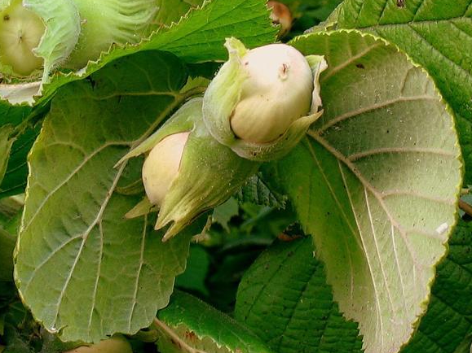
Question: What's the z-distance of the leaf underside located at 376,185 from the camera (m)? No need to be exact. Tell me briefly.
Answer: 0.23 meters or so.

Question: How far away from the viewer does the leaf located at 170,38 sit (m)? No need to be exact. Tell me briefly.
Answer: Looks like 0.23 meters.

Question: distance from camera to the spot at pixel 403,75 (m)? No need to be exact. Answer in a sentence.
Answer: The spot at pixel 403,75 sits about 0.22 meters away.

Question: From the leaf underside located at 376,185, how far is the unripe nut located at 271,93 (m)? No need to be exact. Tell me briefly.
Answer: Looks like 0.03 meters.

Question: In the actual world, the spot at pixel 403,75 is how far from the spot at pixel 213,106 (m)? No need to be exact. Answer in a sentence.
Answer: I get 0.04 meters.

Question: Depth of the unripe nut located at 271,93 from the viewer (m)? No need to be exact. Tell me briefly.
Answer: 0.21 meters from the camera.

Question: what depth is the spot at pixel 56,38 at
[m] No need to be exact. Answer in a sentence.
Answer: I'd estimate 0.23 meters.

